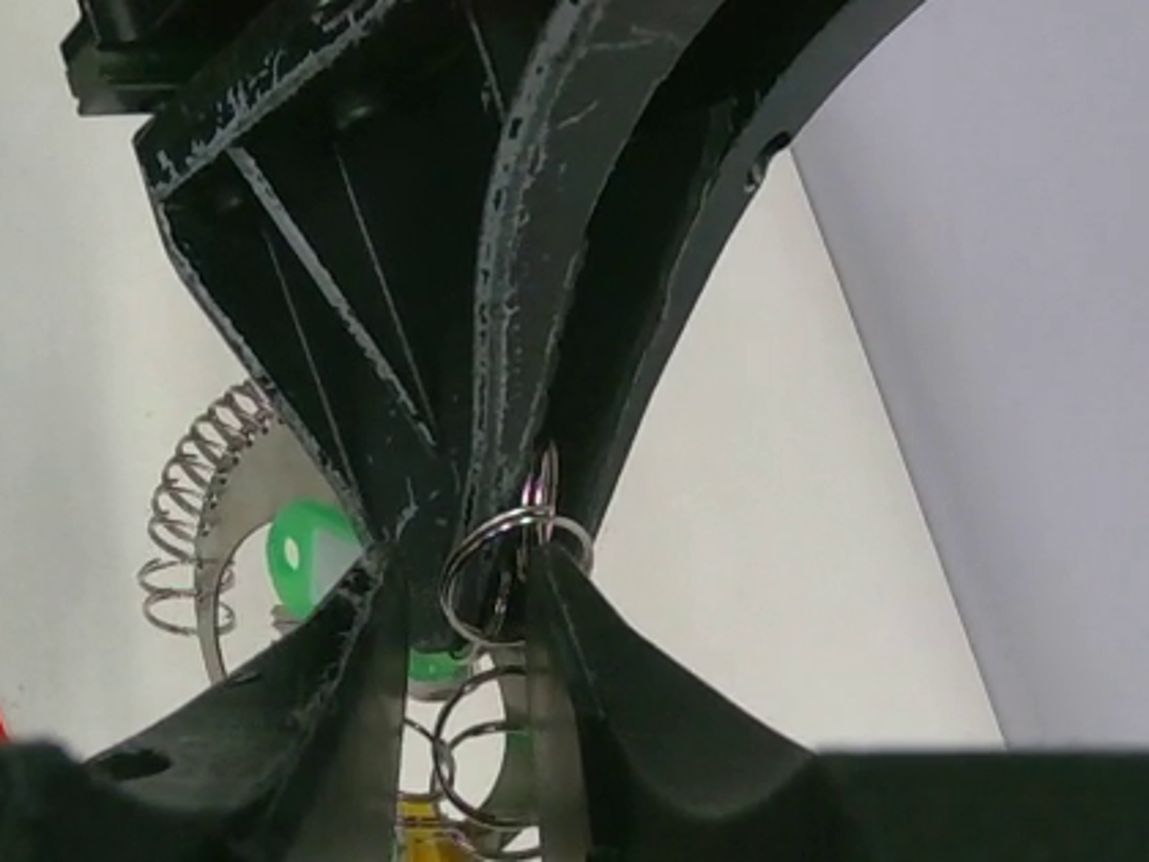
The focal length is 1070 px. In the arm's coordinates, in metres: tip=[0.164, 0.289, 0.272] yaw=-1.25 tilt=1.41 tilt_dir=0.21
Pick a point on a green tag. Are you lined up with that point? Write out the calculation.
Green tag: at (315, 554)
Going straight down, the gripper lands at: (467, 563)
Gap right in the image ≈ -0.003 m
Gap up in the image ≈ 0.016 m
Image right, in the arm's axes = (cos(yaw), sin(yaw)) = (cos(-1.25), sin(-1.25)) = (0.315, -0.949)
Image up, in the arm's axes = (-sin(yaw), cos(yaw)) = (0.949, 0.315)
Move = gap right × image right + gap up × image up = -0.003 × (0.315, -0.949) + 0.016 × (0.949, 0.315) = (0.014, 0.008) m
New position = tip + move = (0.164, 0.289) + (0.014, 0.008) = (0.178, 0.297) m
Length of the move = √(0.014² + 0.008²) = 0.016 m
Lined up (within 0.02 m)? 0.016 < 0.02, so yes
